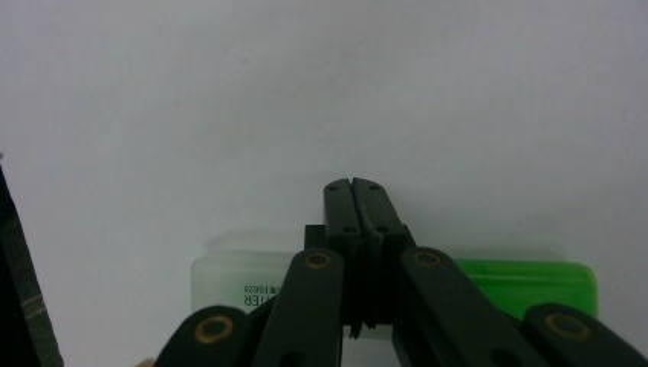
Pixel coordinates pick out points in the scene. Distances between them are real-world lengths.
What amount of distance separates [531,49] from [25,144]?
0.682 ft

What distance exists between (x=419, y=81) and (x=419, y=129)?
16 millimetres

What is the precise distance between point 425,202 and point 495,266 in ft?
0.100

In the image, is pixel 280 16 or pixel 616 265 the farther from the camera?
pixel 280 16

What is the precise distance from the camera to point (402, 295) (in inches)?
2.77

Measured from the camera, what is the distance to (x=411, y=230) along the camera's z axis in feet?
0.332

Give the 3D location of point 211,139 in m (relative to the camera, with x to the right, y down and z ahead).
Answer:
(-0.044, -0.017, 0.128)

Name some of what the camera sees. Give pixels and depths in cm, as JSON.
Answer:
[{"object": "marker", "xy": [526, 279], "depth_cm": 8.2}]

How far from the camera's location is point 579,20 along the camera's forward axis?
0.100 meters

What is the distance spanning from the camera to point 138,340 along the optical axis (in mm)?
133

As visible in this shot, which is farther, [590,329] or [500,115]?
[500,115]

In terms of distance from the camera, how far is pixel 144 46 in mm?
137

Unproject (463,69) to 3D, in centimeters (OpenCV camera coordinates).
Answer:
(4.6, -3.7, 10.8)

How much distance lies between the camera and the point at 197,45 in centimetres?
13.1

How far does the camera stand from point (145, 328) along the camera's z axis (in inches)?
5.22

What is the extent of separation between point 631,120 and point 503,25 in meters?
0.047

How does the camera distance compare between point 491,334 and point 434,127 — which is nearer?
point 491,334

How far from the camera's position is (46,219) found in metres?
0.145
